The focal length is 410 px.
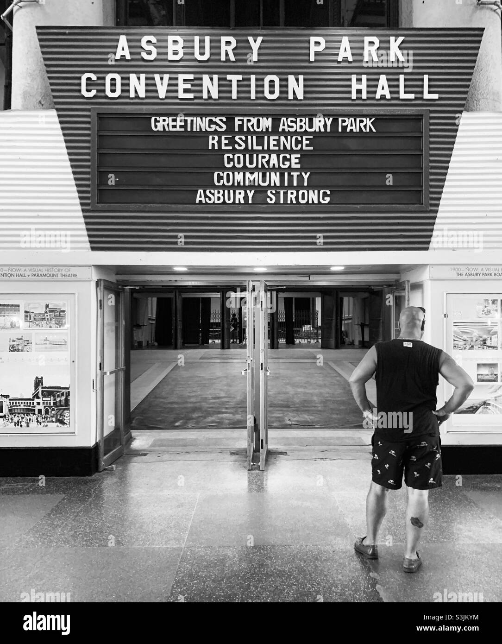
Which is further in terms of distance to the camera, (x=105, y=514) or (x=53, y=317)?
(x=53, y=317)

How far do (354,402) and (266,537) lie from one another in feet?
20.2

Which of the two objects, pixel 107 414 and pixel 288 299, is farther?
pixel 288 299

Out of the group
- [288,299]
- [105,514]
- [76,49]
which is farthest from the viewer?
[288,299]

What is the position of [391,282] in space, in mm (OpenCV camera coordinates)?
(2213, -623, 6395)

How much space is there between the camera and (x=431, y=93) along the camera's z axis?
17.5 ft

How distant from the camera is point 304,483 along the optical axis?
504 cm

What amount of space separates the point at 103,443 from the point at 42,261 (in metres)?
2.56

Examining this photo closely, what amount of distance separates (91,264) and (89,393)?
1.69 metres

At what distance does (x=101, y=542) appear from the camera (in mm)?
3691

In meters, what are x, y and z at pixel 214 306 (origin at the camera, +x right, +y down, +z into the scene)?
(-2.49, -1.03, 27.83)

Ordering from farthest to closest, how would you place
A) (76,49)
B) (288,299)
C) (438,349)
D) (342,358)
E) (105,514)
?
1. (288,299)
2. (342,358)
3. (76,49)
4. (105,514)
5. (438,349)

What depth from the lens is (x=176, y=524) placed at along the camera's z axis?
4.02 m

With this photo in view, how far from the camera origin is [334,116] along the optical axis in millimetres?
5352

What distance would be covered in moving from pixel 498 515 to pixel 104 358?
16.6 feet

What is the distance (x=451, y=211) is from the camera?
5.36 metres

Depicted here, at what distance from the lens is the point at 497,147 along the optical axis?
17.4 ft

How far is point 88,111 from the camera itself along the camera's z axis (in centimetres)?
529

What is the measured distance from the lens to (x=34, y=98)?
5.99 m

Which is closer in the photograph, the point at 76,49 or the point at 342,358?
the point at 76,49

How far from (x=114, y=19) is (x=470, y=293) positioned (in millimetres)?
7267

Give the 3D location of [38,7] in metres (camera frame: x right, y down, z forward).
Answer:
(-3.15, -4.66, 6.02)

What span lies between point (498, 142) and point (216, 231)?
384 centimetres
